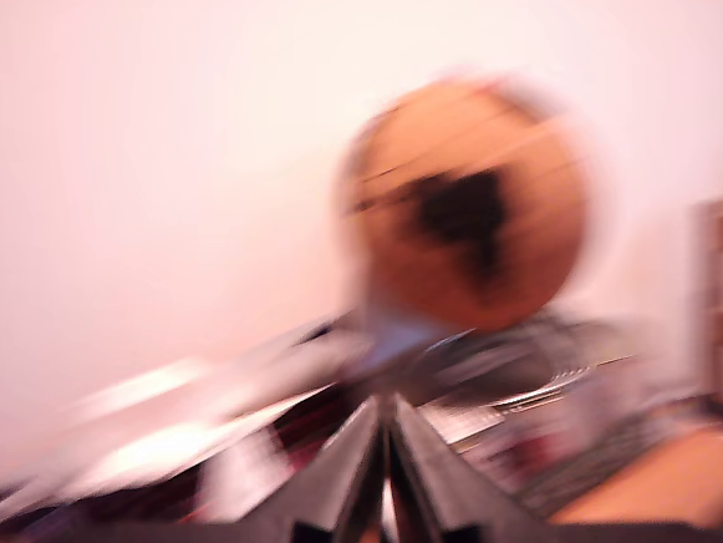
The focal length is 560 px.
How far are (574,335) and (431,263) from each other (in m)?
0.236

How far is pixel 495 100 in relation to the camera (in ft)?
1.657

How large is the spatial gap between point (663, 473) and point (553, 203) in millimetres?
302

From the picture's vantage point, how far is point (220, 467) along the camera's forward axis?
425 mm

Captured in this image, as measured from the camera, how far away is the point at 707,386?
84.4 centimetres

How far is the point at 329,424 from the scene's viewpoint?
0.510 metres

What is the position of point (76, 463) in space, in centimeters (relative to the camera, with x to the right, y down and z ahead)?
(-22.2, 15.0, 44.0)

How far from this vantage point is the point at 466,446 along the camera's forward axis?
19.82 inches

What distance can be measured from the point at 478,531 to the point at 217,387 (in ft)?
1.512

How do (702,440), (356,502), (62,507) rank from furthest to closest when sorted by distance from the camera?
(702,440), (62,507), (356,502)

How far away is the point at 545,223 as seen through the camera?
1.576ft

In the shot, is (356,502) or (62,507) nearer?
(356,502)

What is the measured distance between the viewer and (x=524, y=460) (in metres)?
0.532

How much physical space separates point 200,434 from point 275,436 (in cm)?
6.6

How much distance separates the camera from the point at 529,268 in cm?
49.1

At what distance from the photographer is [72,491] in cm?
41.1

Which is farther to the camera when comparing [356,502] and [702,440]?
[702,440]

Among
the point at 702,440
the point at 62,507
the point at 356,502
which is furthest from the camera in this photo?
the point at 702,440

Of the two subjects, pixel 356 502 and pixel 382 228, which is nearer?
pixel 356 502

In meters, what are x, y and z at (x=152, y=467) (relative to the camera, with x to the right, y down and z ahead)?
(-0.153, 0.144, 0.412)

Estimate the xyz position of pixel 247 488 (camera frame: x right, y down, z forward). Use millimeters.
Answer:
(-84, 160, 414)

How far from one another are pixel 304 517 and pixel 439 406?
0.498 meters

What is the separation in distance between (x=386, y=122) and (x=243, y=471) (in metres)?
0.319
